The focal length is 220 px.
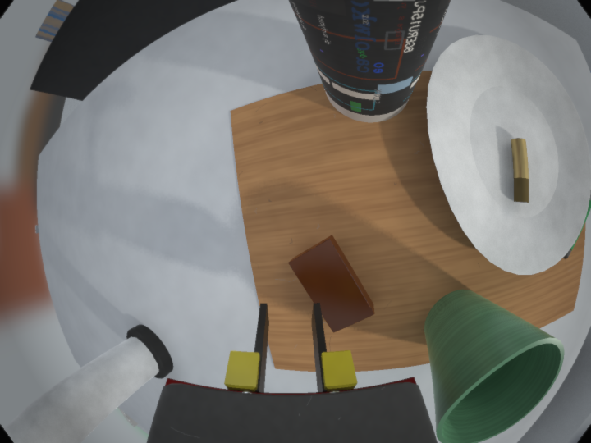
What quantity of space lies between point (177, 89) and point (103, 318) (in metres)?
0.45

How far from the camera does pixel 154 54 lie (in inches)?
8.19

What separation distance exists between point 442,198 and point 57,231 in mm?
815

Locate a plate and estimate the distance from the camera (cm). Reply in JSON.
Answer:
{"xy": [483, 152], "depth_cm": 12.2}

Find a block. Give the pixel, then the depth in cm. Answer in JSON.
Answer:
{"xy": [332, 284], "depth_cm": 15.1}

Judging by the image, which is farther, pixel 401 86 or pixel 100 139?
pixel 100 139

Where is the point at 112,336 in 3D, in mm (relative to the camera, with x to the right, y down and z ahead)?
(-379, 238, 305)

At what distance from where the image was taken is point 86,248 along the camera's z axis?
0.29m

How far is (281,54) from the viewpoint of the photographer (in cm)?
16.3

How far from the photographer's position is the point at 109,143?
244 mm

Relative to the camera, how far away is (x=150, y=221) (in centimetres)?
22.3

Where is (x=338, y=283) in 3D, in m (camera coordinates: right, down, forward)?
(0.030, 0.043, 0.150)

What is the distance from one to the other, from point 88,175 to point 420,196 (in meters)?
0.49

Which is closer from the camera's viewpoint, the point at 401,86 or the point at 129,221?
the point at 401,86

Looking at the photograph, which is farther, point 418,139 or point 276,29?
point 276,29

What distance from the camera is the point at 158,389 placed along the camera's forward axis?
28.0cm

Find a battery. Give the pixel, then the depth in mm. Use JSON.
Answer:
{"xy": [520, 170], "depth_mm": 103}

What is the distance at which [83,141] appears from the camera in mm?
278

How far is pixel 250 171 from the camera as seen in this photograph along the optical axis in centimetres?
17.9

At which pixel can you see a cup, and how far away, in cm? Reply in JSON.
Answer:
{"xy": [475, 353], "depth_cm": 6.9}

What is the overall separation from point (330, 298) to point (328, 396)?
0.299ft
